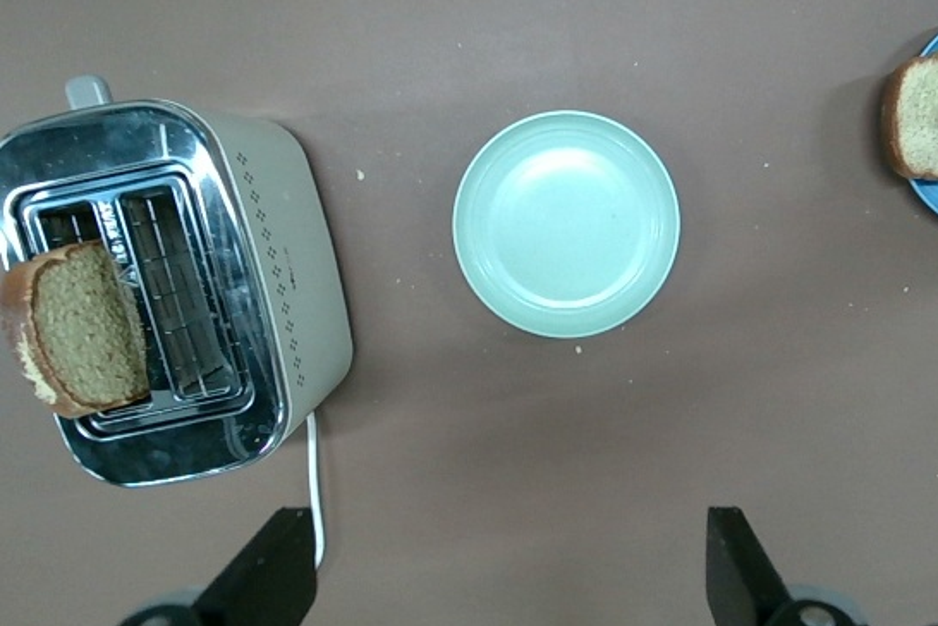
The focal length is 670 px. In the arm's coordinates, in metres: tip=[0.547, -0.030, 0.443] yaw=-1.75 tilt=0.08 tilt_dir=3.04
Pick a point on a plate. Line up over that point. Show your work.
Plate: pixel (567, 208)
Spot straight below the gripper: (541, 257)
Error right in the image ≈ 0.025 m
Error up in the image ≈ 0.043 m
Image right, in the arm's axes = (cos(yaw), sin(yaw)) = (cos(-1.75), sin(-1.75)) = (-0.178, -0.984)
Image up, in the arm's axes = (-sin(yaw), cos(yaw)) = (0.984, -0.178)
Move = error right × image right + error up × image up = 0.025 × (-0.178, -0.984) + 0.043 × (0.984, -0.178) = (0.038, -0.032) m
Target = tip + move = (0.547, -0.030) + (0.038, -0.032) = (0.585, -0.062) m
Length of the move = √(0.038² + (-0.032)²) = 0.050 m
Lined up to begin with (within 0.02 m)? 0.050 ≥ 0.02, so no
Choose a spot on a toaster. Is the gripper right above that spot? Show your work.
Toaster: pixel (200, 202)
Spot straight below the gripper: (541, 257)
Error right in the image ≈ -0.211 m
Error up in the image ≈ 0.064 m
Image right, in the arm's axes = (cos(yaw), sin(yaw)) = (cos(-1.75), sin(-1.75)) = (-0.178, -0.984)
Image up, in the arm's axes = (-sin(yaw), cos(yaw)) = (0.984, -0.178)
Move = error right × image right + error up × image up = -0.211 × (-0.178, -0.984) + 0.064 × (0.984, -0.178) = (0.101, 0.196) m
Target = tip + move = (0.547, -0.030) + (0.101, 0.196) = (0.648, 0.166) m
Length of the move = √(0.101² + 0.196²) = 0.220 m
Lined up (within 0.02 m)? 0.220 ≥ 0.02, so no
